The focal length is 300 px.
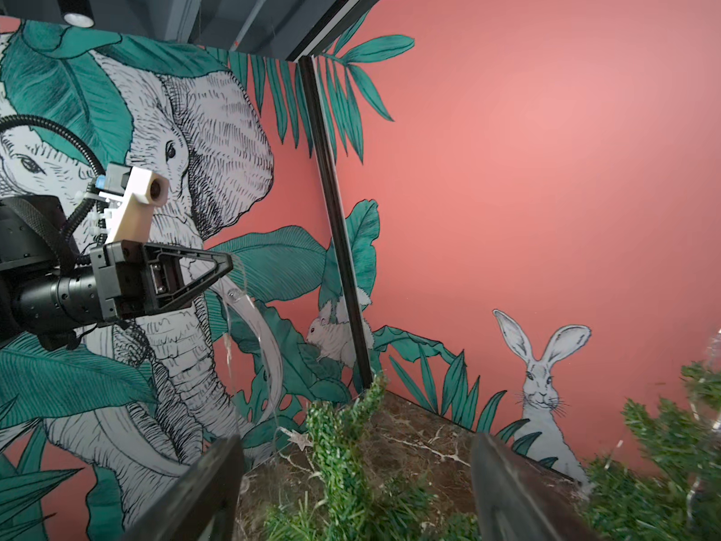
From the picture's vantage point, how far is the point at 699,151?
0.398 metres

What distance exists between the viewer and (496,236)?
61.0 cm

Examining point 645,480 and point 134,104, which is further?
point 134,104

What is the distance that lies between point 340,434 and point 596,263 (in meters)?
0.512

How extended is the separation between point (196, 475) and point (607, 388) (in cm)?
66.3

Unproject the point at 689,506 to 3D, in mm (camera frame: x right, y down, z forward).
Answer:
(271, 181, 253)

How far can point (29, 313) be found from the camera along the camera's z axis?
27.8 centimetres

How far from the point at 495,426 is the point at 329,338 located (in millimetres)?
497

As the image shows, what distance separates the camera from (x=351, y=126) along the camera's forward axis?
0.827 m

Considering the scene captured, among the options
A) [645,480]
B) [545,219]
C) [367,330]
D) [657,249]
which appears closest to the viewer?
[645,480]

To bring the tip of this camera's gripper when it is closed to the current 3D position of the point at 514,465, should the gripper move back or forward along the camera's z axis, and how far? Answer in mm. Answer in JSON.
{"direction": "back", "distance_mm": 18}

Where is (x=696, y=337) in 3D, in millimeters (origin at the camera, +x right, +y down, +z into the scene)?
(467, 88, 434)

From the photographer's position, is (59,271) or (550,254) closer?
(59,271)

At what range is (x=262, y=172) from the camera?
791 millimetres

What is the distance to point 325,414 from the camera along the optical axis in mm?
200

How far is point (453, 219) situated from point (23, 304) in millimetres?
666

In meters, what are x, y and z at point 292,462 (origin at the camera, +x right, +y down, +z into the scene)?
(-0.168, 0.442, 0.729)

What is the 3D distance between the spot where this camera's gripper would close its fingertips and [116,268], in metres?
0.276

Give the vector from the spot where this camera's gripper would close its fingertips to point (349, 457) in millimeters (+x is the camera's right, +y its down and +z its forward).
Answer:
(-5, 54, 89)

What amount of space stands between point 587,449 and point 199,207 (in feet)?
3.017

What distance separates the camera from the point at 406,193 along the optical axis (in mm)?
743

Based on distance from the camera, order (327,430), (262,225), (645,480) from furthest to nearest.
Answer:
(262,225)
(645,480)
(327,430)

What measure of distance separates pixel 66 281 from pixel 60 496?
22.17 inches

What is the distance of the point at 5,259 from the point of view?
0.265 meters

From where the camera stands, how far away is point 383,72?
2.347ft

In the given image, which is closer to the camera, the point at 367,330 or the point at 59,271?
the point at 59,271

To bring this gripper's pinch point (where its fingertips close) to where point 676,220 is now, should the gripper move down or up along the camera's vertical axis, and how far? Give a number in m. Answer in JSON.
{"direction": "up", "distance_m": 0.115}
